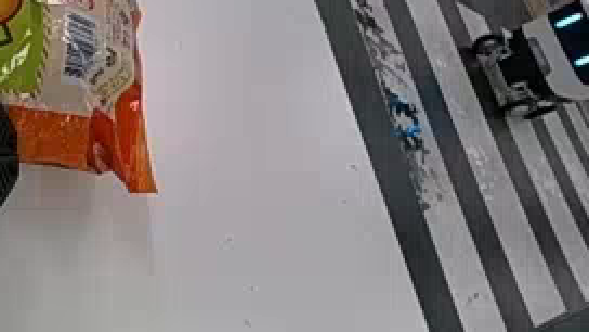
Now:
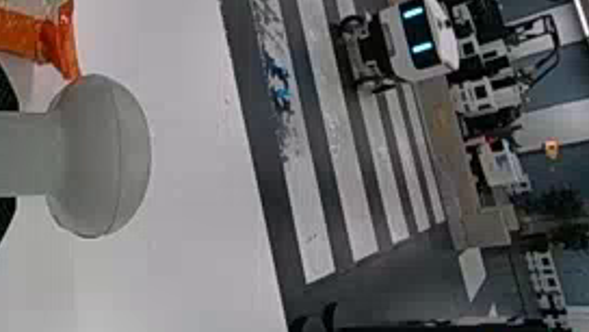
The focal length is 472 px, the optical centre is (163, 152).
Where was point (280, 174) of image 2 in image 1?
[422, 224]
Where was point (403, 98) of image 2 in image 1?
[569, 121]
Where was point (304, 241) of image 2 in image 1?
[463, 305]
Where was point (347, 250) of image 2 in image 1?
[522, 313]
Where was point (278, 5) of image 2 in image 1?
[395, 36]
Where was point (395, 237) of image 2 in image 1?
[587, 293]
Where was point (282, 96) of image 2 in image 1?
[412, 134]
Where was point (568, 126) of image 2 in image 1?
out of view
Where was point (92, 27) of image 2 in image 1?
[167, 98]
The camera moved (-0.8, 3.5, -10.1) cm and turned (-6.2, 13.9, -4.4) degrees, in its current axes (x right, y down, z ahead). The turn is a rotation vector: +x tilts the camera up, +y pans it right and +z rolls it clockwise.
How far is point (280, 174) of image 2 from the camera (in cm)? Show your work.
Match in image 1: (422, 224)
Lens distortion: small
Without the rotation = (422, 224) rotated by (6.2, -13.9, 4.4) degrees = (283, 181)
Disparity in y = 181 - 174 = 7 px, too small to triangulate
Depth by eye ~ 237.1 cm
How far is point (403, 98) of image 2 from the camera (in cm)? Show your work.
Match in image 1: (569, 121)
Lens distortion: small
Without the rotation = (569, 121) rotated by (6.2, -13.9, 4.4) degrees = (407, 101)
Disparity in x = 407 - 403 = 4 px, too small to triangulate
Depth by eye ~ 521.9 cm
